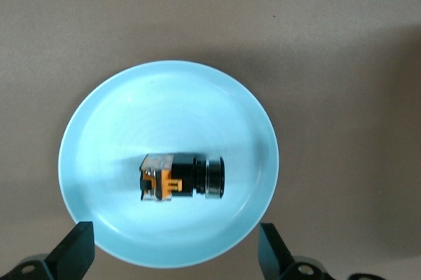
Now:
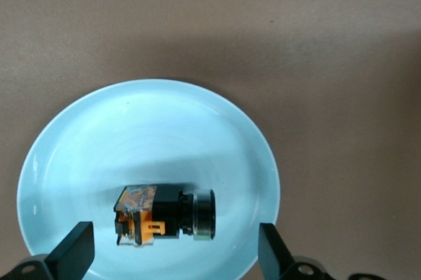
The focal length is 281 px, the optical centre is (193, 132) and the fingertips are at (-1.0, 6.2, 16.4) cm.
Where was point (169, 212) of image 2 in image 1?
[185, 172]
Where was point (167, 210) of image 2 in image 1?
[184, 171]
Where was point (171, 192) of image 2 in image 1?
[187, 157]
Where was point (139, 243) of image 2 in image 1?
[159, 198]
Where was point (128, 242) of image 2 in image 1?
[150, 197]
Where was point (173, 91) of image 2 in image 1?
[189, 72]
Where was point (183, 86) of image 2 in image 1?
[198, 67]
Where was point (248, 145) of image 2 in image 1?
[253, 122]
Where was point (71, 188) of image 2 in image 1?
[101, 155]
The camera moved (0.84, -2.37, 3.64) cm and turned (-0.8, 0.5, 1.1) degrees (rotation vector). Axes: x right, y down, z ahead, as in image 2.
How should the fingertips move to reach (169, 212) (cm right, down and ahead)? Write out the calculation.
Same point in image 1: (185, 172)
Lens distortion: small
Corrected for the turn = (185, 172) rotated by (0.8, -0.5, -1.1) degrees = (183, 168)
Disparity in y = 168 − 212 = -44 px
Pixels from centre = 168 − 132 = 36 px
Depth = (focal length × move down − pixels from centre × move ahead) / disparity = (281 × (-2.37) − 36 × 3.64) / (-44) = (-665.97 − 131.04) / (-44) = -797.01 / (-44) = 18.1 cm
Right of the camera = (x − centre x) × depth / focal length = (169 − 193) × 18.1 / 281 = -1.5 cm
Down from the camera = (y − centre y) × depth / focal length = (212 − 132) × 18.1 / 281 = 5.2 cm
Offset = (right, down, depth) − fingertips = (-1.5, 5.2, 18.1) − (-1.0, 6.2, 16.4) = (-0.5, -1.0, 1.7) cm
Between the fingers? no
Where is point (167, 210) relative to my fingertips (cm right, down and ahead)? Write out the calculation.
Same point in image 1: (184, 171)
Lens distortion: small
Corrected for the turn = (184, 171) rotated by (0.8, -0.5, -1.1) degrees = (182, 167)
Disparity in y = 167 − 210 = -43 px
Pixels from centre = 167 − 132 = 35 px
Depth = (focal length × move down − pixels from centre × move ahead) / disparity = (281 × (-2.37) − 35 × 3.64) / (-43) = (-665.97 − 127.4) / (-43) = -793.37 / (-43) = 18.5 cm
Right of the camera = (x − centre x) × depth / focal length = (167 − 193) × 18.5 / 281 = -1.7 cm
Down from the camera = (y − centre y) × depth / focal length = (210 − 132) × 18.5 / 281 = 5.1 cm
Offset = (right, down, depth) − fingertips = (-1.7, 5.1, 18.5) − (-1.0, 6.2, 16.4) = (-0.7, -1.1, 2.1) cm
Between the fingers? no
